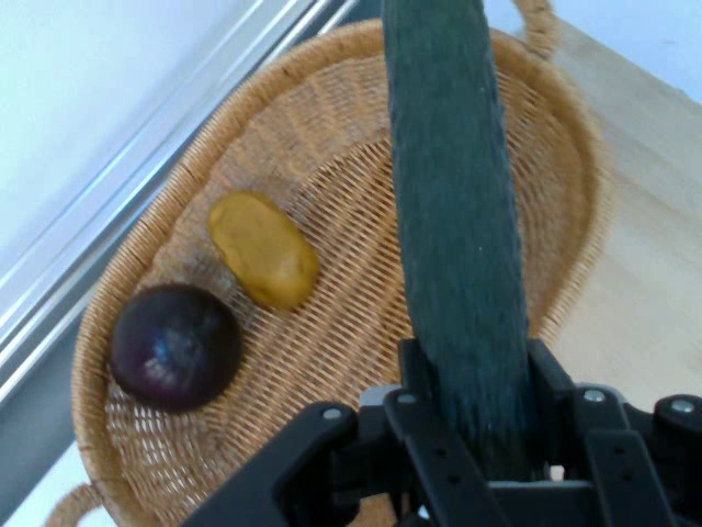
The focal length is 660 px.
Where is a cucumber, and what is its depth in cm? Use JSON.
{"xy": [454, 220], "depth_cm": 15.9}
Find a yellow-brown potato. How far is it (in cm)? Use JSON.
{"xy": [262, 249], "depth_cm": 41.5}
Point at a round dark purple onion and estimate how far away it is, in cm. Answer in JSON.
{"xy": [174, 347], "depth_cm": 39.1}
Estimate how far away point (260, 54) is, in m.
0.564
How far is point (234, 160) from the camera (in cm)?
47.1
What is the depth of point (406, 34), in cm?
16.8
